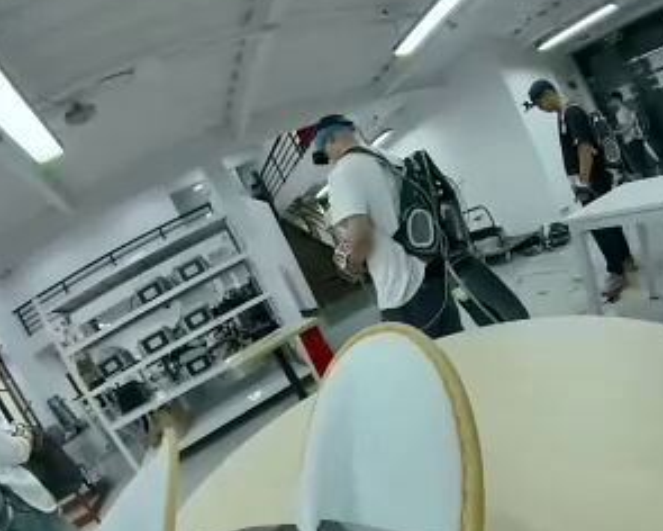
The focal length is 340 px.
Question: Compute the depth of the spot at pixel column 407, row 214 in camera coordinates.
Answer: 1.40 meters.

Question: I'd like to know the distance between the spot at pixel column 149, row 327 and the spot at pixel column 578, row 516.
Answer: 3.41 meters.

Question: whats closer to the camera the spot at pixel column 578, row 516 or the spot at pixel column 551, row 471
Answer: The spot at pixel column 578, row 516.

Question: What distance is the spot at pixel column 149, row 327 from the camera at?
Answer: 2.97 meters.

